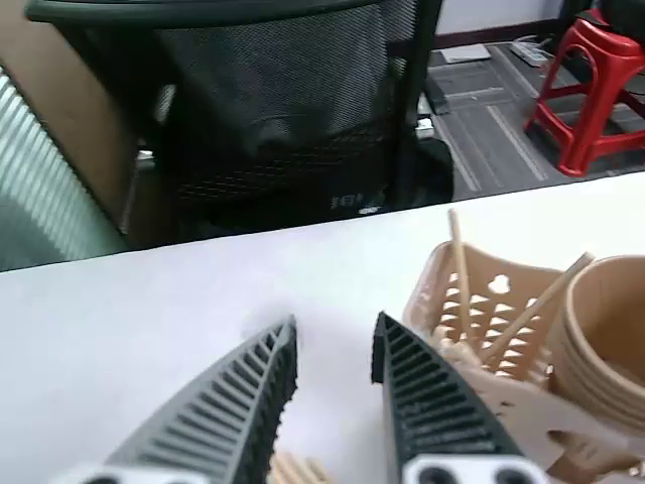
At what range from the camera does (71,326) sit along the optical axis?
0.44 m

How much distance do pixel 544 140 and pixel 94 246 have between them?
5.104 ft

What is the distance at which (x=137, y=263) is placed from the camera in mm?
490

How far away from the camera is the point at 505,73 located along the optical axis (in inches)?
79.99

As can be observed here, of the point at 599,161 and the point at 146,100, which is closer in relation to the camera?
the point at 146,100

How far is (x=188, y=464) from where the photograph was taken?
0.260 feet

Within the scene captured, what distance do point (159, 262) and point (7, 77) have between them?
2.055ft

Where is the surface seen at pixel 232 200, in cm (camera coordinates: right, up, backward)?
(-16.3, 7.6, -81.1)

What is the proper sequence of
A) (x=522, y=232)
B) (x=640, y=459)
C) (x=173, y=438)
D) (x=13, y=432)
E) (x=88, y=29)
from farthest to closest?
(x=88, y=29) → (x=522, y=232) → (x=13, y=432) → (x=640, y=459) → (x=173, y=438)

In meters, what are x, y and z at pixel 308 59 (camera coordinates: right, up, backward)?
(-0.020, 0.253, -0.631)

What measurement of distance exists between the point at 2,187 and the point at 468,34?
2.12 meters

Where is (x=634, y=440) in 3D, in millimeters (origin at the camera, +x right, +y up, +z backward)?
(140, -89, -204)

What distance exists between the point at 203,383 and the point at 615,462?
23.8cm

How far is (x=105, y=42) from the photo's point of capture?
1.883 ft

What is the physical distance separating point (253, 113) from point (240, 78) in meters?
0.06

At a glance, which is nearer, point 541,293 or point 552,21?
point 541,293

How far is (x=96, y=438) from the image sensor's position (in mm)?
369

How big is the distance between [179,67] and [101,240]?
643 mm

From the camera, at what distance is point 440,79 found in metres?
2.04

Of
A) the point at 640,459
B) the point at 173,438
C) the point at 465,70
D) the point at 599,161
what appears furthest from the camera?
the point at 465,70

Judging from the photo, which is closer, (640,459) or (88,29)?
(640,459)

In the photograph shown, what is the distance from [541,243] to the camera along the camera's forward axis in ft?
1.50

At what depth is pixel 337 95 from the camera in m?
0.69
